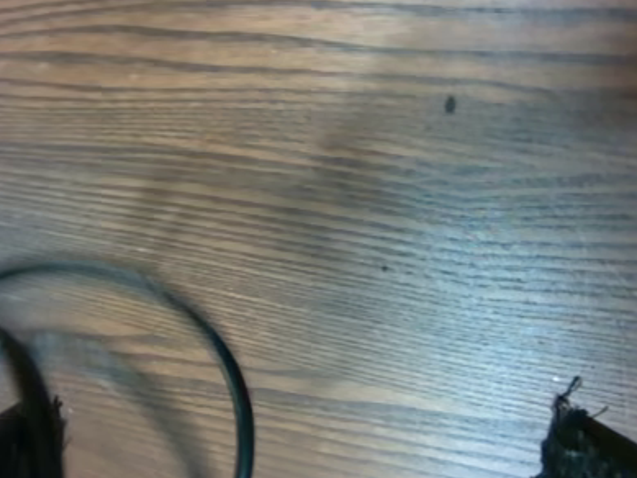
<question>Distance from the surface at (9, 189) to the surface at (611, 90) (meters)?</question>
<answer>0.231 meters</answer>
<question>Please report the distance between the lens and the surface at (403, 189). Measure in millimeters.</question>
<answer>154 millimeters</answer>
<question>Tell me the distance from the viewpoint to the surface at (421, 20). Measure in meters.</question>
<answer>0.130 meters</answer>
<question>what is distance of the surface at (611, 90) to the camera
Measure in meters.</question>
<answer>0.121 meters</answer>
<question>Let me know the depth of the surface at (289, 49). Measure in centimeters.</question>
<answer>14.7 centimeters</answer>
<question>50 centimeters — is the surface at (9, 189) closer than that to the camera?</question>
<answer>Yep</answer>
